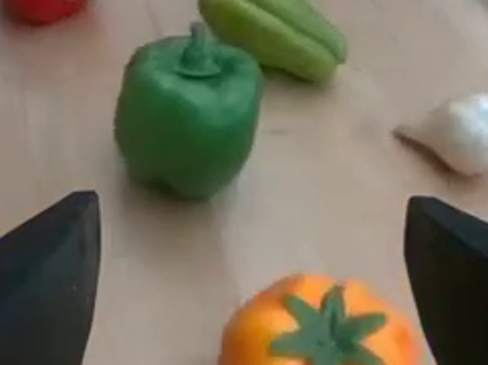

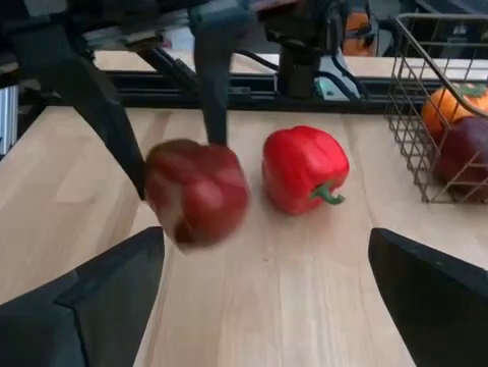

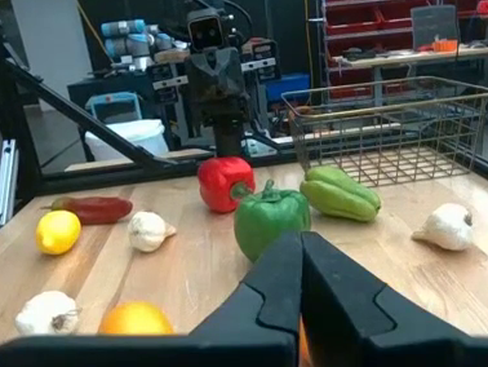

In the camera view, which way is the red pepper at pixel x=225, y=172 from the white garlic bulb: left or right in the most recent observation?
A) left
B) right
B

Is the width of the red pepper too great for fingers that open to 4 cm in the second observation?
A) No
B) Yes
B

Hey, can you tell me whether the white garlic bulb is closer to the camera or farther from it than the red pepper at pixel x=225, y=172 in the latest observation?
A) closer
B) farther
A

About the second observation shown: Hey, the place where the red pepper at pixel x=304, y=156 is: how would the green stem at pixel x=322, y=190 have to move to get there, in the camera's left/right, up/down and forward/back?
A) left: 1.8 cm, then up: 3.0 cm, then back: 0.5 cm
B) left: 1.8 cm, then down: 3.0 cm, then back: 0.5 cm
A

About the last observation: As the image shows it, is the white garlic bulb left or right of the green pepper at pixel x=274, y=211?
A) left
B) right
A

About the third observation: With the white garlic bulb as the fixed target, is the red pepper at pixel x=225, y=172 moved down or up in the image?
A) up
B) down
B

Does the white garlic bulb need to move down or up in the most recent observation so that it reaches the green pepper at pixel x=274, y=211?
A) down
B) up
B

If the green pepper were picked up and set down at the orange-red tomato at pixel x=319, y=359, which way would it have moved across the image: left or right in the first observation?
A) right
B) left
A

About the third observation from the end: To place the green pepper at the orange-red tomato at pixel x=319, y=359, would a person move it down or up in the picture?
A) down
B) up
A

